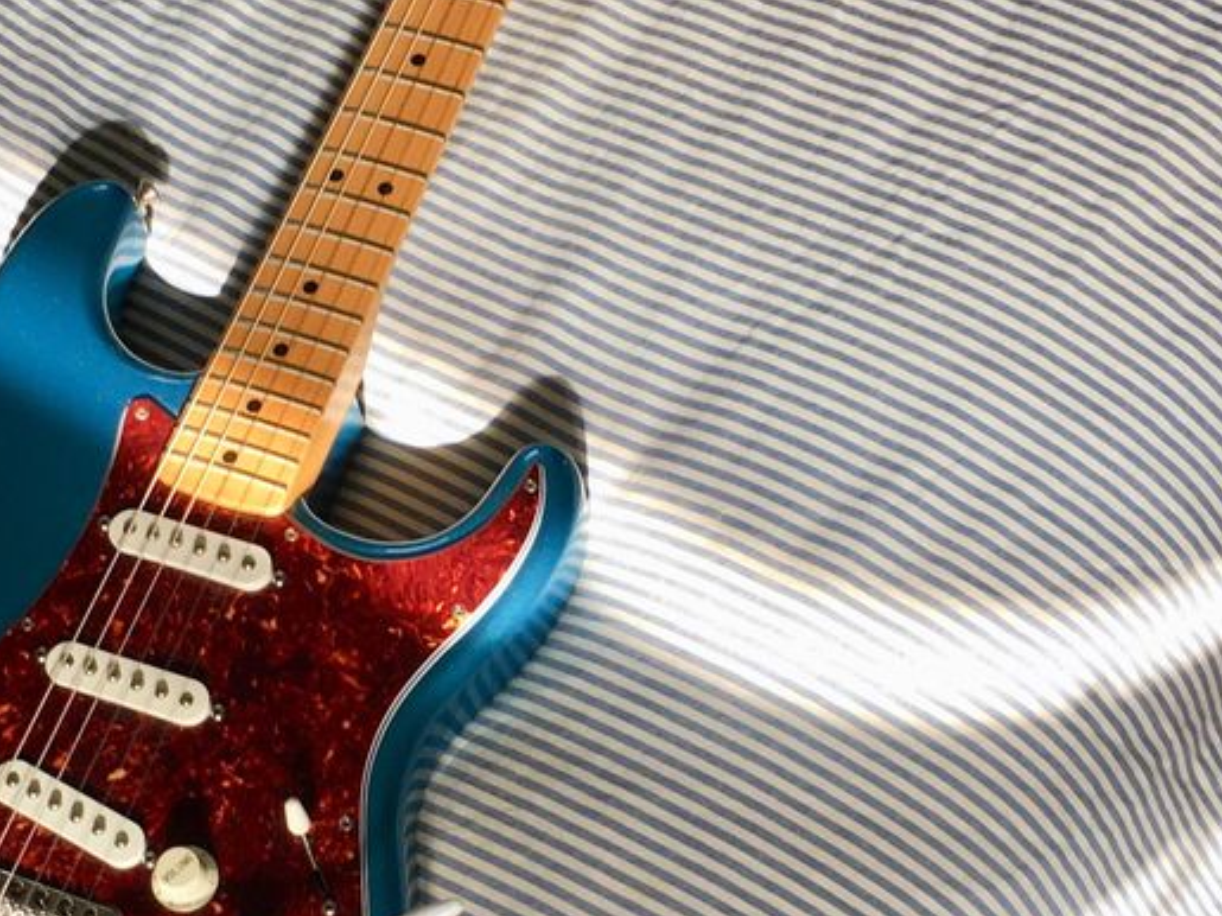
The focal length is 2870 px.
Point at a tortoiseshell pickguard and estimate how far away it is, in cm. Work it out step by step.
Pixel: (226, 765)
Edge pixels: (58, 883), (537, 473)
Span in the image = sqrt((537 - 58)^2 + (883 - 473)^2) = 631 px
Actual span ≈ 27.1 cm
Depth = focal length * actual span / span in the image = 2870 * 27.1 / 631 = 123.3 cm
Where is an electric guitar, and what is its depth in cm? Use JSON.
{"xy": [150, 675], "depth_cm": 124.1}
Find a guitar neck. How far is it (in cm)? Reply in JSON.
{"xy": [409, 93], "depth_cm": 134.5}
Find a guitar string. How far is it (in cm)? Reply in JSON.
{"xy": [316, 202], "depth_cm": 133.4}
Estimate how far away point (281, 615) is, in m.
1.253
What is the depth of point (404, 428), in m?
1.332
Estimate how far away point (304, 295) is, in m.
1.313
